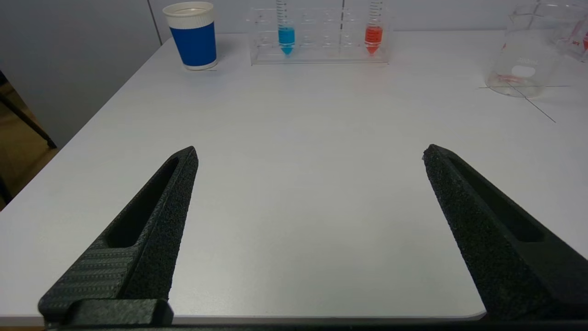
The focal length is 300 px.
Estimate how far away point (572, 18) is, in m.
0.365
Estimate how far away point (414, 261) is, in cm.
23.2
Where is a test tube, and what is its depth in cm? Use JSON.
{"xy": [286, 32], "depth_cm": 49.6}
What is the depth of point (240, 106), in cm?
41.7
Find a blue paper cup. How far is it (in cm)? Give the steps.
Position in the image: (190, 15)
Opposite edges: (174, 37), (214, 34)
Size in pixels = sqrt((214 - 174)^2 + (37 - 34)^2) = 40 px
Actual size ≈ 6.5 cm
Distance = focal length * actual size / size in pixels = 300 * 6.5 / 40 = 48.8 cm
